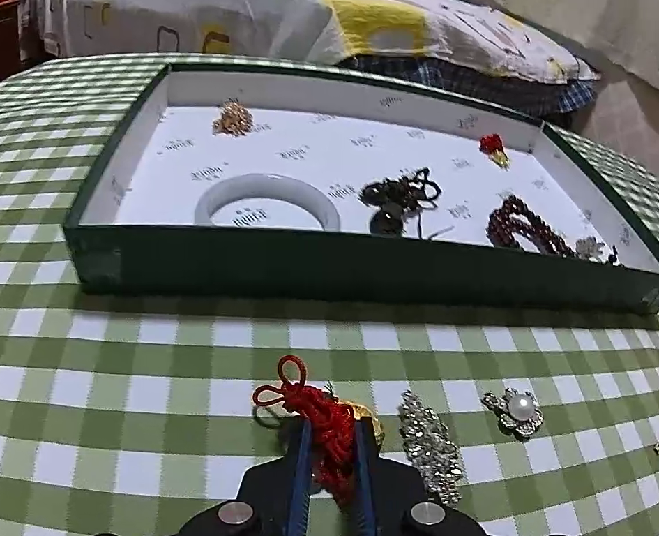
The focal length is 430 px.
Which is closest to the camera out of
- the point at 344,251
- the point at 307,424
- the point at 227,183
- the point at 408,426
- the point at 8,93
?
the point at 307,424

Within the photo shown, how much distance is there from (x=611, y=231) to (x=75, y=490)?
1.144 ft

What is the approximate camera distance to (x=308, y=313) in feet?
0.564

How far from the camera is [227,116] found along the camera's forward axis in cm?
27.8

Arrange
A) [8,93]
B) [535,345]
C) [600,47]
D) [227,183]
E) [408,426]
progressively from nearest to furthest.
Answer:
[408,426]
[535,345]
[227,183]
[8,93]
[600,47]

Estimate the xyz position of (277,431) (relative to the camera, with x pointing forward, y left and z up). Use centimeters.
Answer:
(13.1, 1.7, -5.2)

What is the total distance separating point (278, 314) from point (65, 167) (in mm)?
176

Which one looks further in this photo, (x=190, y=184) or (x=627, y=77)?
(x=627, y=77)

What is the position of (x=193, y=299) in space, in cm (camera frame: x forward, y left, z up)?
(16.7, 5.5, -1.2)

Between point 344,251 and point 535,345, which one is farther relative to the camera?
point 535,345

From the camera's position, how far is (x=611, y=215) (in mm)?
273

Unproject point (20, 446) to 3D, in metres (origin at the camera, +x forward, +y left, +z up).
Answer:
(0.105, 0.103, -0.054)

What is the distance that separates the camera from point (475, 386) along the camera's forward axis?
15.9cm

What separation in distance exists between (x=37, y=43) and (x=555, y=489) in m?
2.496

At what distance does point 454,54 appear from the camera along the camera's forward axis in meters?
0.731

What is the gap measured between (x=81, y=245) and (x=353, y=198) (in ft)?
0.486

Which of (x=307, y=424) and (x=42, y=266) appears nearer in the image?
(x=307, y=424)

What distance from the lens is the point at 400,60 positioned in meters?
0.631

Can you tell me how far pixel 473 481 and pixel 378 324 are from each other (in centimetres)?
7.3

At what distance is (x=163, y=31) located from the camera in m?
0.745

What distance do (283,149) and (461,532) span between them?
24.8 cm

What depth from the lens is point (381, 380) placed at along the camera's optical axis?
0.506ft

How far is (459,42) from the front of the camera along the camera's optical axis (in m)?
0.723
